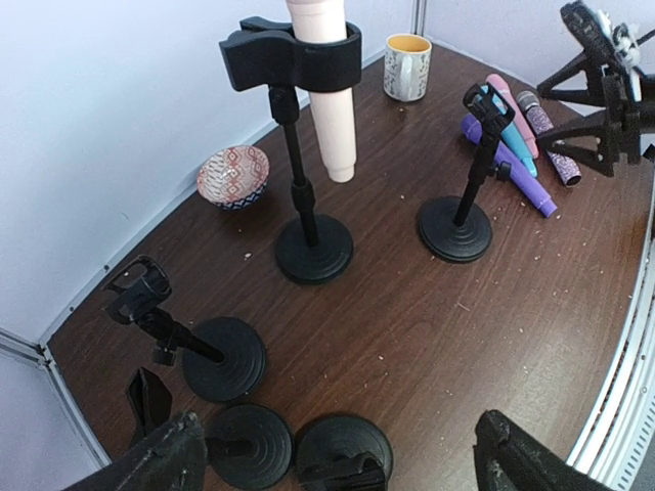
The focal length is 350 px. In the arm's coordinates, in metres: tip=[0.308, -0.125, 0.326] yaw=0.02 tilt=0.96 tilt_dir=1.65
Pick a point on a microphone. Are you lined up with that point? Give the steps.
Microphone: pixel (317, 19)
Where the gripper would land if it went straight down: (360, 438)
Offset right in the image ≈ -0.013 m
Offset up in the image ≈ 0.212 m
Image right, in the arm's axes = (cos(yaw), sin(yaw)) = (cos(0.02), sin(0.02)) = (1.000, 0.020)
Image up, in the arm's axes = (-sin(yaw), cos(yaw)) = (-0.020, 1.000)
Move = offset right · image right + offset up · image up = -0.013 · (1.000, 0.020) + 0.212 · (-0.020, 1.000) = (-0.017, 0.212) m
New position = tip + move = (0.308, -0.125) + (-0.017, 0.212) = (0.291, 0.087) m
Distance to move = √((-0.017)² + 0.212²) = 0.213 m
Lined up (within 0.02 m)? 0.213 ≥ 0.02, so no
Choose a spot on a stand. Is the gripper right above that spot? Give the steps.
Stand: pixel (262, 53)
Where the gripper would land if it went straight down: (360, 438)
Offset right in the image ≈ -0.055 m
Offset up in the image ≈ 0.221 m
Image right, in the arm's axes = (cos(yaw), sin(yaw)) = (cos(0.02), sin(0.02)) = (1.000, 0.020)
Image up, in the arm's axes = (-sin(yaw), cos(yaw)) = (-0.020, 1.000)
Move = offset right · image right + offset up · image up = -0.055 · (1.000, 0.020) + 0.221 · (-0.020, 1.000) = (-0.059, 0.220) m
New position = tip + move = (0.308, -0.125) + (-0.059, 0.220) = (0.249, 0.095) m
Distance to move = √((-0.059)² + 0.220²) = 0.228 m
Lined up (within 0.02 m)? 0.228 ≥ 0.02, so no
